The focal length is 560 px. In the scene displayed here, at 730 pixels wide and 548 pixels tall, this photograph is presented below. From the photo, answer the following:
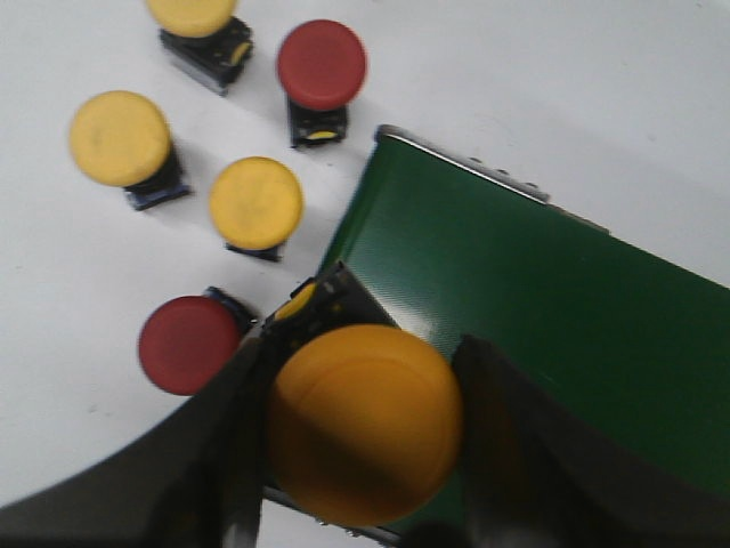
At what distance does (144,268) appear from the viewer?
28.9cm

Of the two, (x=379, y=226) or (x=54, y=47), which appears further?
(x=54, y=47)

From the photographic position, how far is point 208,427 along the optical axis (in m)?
0.082

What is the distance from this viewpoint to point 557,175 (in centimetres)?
32.1

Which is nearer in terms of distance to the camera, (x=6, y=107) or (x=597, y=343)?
(x=597, y=343)

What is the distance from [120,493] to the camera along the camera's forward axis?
65mm

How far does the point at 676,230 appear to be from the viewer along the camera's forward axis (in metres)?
0.329

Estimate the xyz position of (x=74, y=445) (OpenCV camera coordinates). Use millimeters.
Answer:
(-143, 97, 278)

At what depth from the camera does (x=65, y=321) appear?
0.925 feet

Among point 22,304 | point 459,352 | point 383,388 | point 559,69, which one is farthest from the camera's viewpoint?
point 559,69

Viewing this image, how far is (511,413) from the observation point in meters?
0.092

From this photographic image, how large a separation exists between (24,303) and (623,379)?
285 millimetres

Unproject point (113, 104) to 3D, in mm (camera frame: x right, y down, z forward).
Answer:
(-99, -56, 221)

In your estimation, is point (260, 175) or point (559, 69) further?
point (559, 69)

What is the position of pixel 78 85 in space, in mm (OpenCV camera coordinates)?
(-149, -85, 292)

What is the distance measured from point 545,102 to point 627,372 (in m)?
0.159

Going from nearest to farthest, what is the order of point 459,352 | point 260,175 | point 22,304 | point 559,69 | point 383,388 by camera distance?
point 383,388 < point 459,352 < point 260,175 < point 22,304 < point 559,69

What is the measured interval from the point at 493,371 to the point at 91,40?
28.4 centimetres

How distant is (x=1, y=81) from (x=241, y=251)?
0.149 meters

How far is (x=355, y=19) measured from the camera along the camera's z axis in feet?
1.027

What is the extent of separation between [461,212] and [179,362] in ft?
0.425

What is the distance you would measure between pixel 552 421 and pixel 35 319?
27.3 cm

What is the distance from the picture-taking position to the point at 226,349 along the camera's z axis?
219 mm
